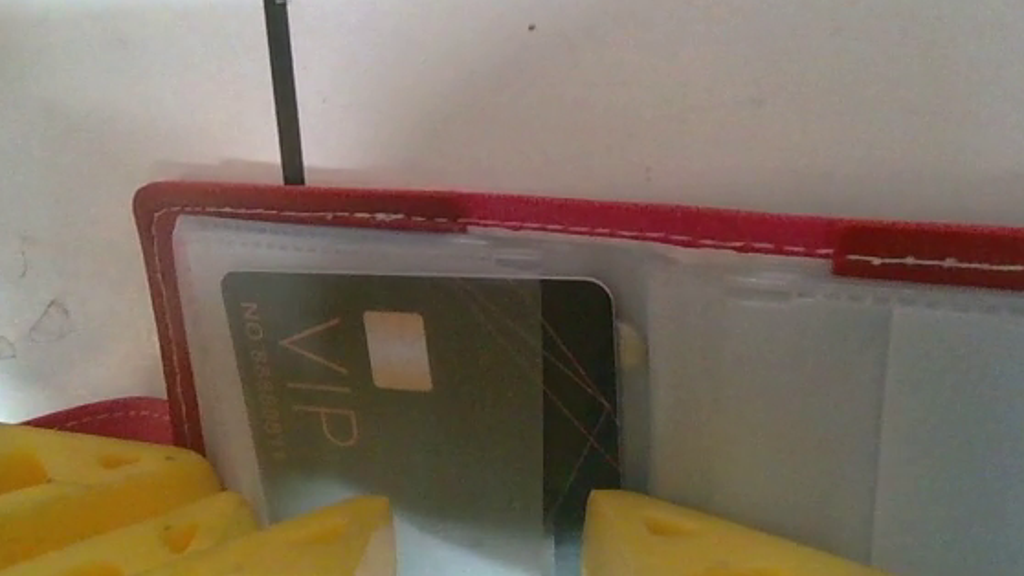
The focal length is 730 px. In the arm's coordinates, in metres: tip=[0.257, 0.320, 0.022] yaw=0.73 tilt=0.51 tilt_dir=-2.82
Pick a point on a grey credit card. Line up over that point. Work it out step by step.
Grey credit card: pixel (454, 398)
Spot straight below the gripper: (501, 520)
Gap right in the image ≈ -0.007 m
Gap up in the image ≈ 0.017 m
Image right, in the arm's axes = (cos(yaw), sin(yaw)) = (cos(0.73), sin(0.73)) = (0.745, 0.667)
Image up, in the arm's axes = (-sin(yaw), cos(yaw)) = (-0.667, 0.745)
Move = gap right × image right + gap up × image up = -0.007 × (0.745, 0.667) + 0.017 × (-0.667, 0.745) = (-0.017, 0.008) m
New position = tip + move = (0.257, 0.320) + (-0.017, 0.008) = (0.240, 0.328) m
Length of the move = √((-0.017)² + 0.008²) = 0.019 m
Lined up before moving (within 0.02 m)? 0.019 < 0.02, so yes
